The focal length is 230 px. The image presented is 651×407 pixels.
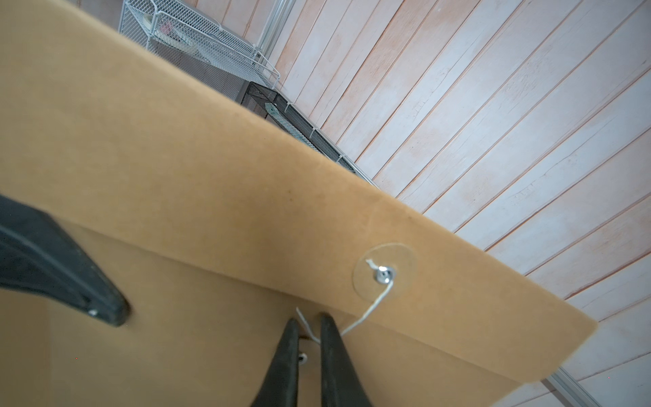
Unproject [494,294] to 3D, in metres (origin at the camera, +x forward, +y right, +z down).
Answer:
(0.102, 0.082, 0.040)

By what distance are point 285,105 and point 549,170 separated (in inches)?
24.38

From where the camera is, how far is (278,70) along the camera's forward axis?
724mm

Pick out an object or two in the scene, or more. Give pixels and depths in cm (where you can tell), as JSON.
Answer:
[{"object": "round paper disc", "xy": [384, 273], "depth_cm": 9.1}, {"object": "string", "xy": [384, 295]}]

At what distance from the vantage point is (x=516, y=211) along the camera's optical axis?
0.478m

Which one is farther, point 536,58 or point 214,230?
point 536,58

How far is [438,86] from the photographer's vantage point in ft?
1.733

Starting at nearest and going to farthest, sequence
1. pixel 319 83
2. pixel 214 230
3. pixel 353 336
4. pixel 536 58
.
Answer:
pixel 214 230
pixel 353 336
pixel 536 58
pixel 319 83

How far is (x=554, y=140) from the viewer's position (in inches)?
17.40

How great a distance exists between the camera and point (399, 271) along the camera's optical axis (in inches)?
3.56

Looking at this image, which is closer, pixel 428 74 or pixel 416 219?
pixel 416 219

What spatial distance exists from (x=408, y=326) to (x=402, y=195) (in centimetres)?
53.0

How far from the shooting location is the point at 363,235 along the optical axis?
83 millimetres

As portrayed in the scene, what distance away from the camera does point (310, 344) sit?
0.097 m

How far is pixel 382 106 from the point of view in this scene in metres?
0.591

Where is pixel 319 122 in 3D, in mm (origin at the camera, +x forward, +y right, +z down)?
(681, 20, -218)

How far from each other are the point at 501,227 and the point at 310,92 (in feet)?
1.907

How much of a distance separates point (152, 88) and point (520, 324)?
171 millimetres
